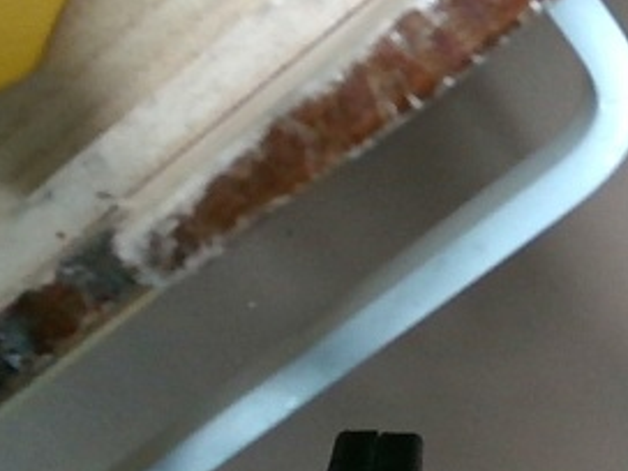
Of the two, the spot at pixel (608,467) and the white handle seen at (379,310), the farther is the spot at pixel (608,467).
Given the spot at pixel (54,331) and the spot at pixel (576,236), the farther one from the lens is the spot at pixel (576,236).
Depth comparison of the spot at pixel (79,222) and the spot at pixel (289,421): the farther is the spot at pixel (289,421).
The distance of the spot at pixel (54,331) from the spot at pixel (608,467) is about 0.24 m.
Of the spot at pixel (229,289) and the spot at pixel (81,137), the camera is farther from the spot at pixel (229,289).
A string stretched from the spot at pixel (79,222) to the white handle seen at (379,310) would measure 0.05 m.
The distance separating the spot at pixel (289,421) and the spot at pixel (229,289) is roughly 0.05 m.
